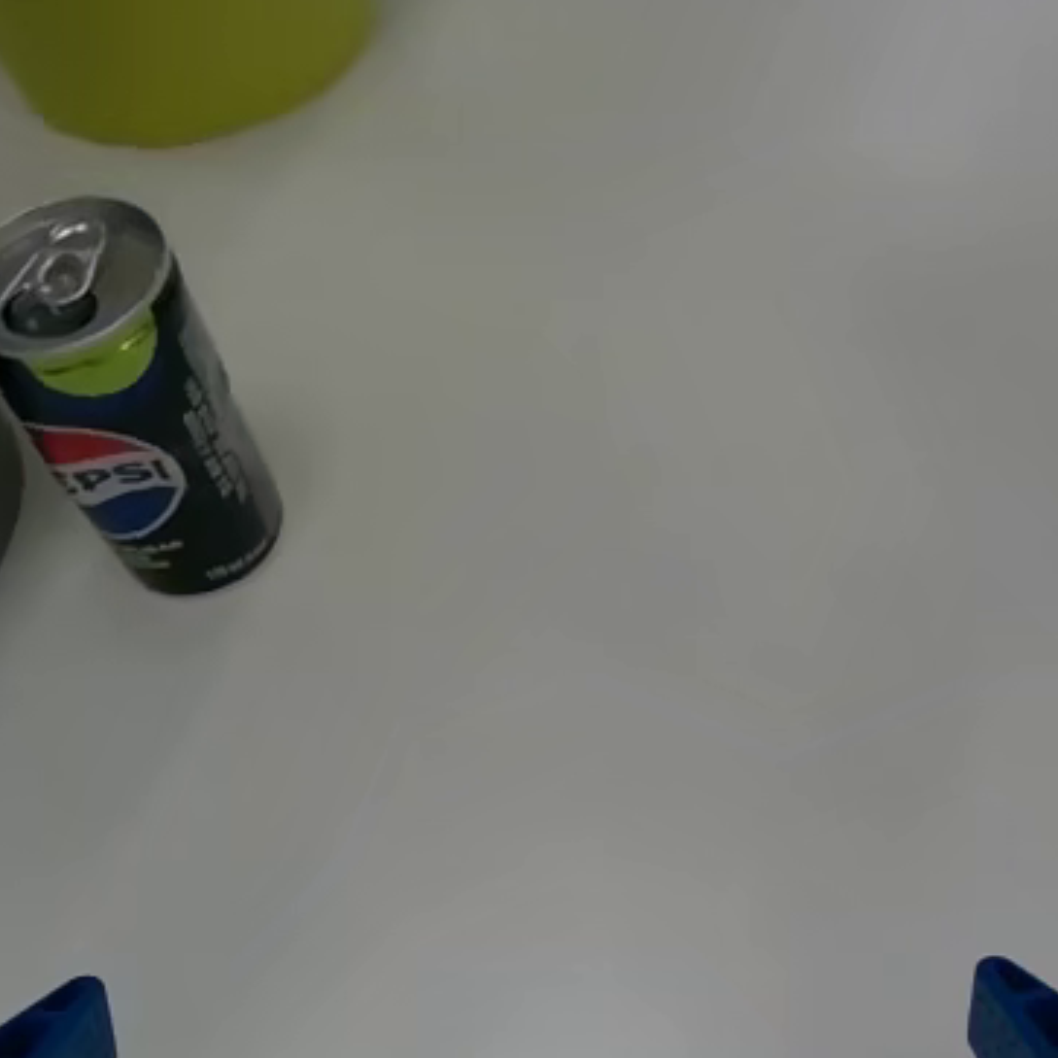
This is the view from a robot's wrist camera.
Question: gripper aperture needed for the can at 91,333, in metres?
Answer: 0.050 metres

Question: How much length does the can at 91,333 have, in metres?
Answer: 0.110 metres

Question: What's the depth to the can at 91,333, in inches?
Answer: 10.2 inches

